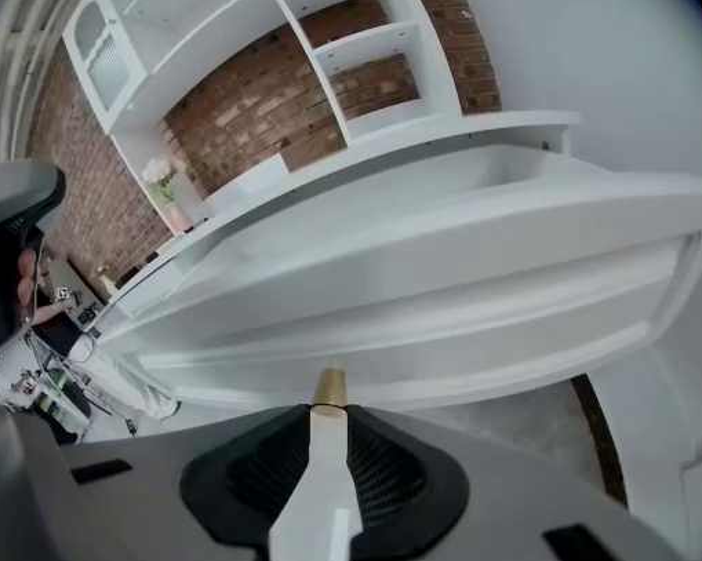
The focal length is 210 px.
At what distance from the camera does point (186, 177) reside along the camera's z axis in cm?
72.3

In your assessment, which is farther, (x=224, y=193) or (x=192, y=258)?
(x=224, y=193)

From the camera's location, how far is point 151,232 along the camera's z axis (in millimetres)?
967

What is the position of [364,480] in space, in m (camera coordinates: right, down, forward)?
(0.009, 0.094, 0.073)

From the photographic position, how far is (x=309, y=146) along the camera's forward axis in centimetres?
54.5

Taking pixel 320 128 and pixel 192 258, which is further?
pixel 320 128

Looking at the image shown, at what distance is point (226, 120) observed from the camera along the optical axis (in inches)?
26.41

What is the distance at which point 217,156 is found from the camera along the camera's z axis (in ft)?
2.481

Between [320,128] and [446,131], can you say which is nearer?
[446,131]

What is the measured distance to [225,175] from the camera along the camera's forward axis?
0.811 metres

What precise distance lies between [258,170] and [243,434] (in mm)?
894

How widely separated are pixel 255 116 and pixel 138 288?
76.2cm

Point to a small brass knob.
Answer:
[327, 386]

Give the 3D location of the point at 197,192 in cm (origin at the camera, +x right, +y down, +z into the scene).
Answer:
(-74.4, -46.2, 84.7)

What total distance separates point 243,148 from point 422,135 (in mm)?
872

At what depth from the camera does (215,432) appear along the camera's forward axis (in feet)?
0.190

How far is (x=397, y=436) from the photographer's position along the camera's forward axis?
0.066 m

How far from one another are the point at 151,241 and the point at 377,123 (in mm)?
1455
